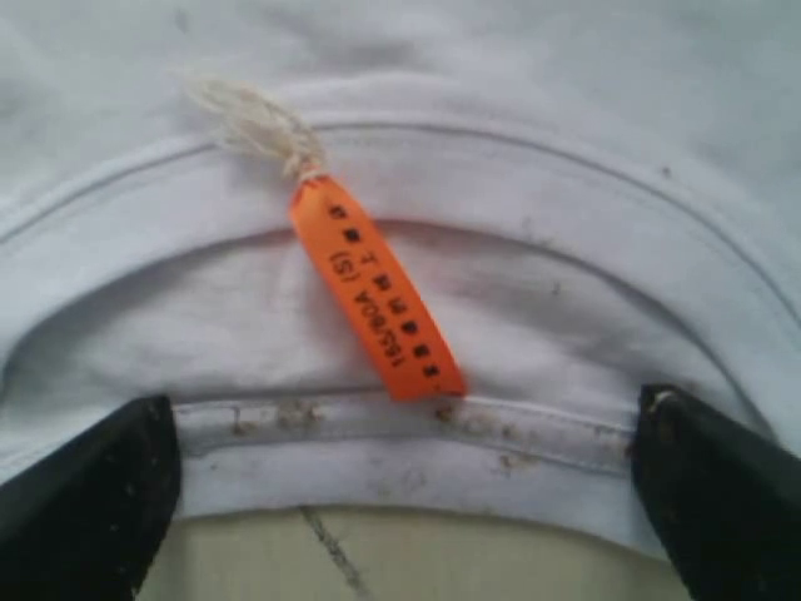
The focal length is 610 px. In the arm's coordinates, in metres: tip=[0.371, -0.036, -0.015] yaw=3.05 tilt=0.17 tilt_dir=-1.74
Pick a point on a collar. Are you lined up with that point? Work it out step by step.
Collar: pixel (413, 431)
Going straight down, the gripper lands at: (406, 437)
Gap right in the picture ≈ 0.001 m
Gap up in the picture ≈ 0.002 m
Picture right, in the arm's axes = (cos(yaw), sin(yaw)) = (cos(3.05), sin(3.05)) = (-0.996, 0.091)
Picture up, in the arm's axes = (-sin(yaw), cos(yaw)) = (-0.091, -0.996)
Move = gap right * picture right + gap up * picture up = 0.001 * (-0.996, 0.091) + 0.002 * (-0.091, -0.996) = (-0.001, -0.002) m
Target = tip + move = (0.371, -0.036) + (-0.001, -0.002) = (0.370, -0.038) m
Length of the move = sqrt((-0.001)^2 + (-0.002)^2) = 0.002 m
Lined up (within 0.02 m)? 0.002 < 0.02, so yes
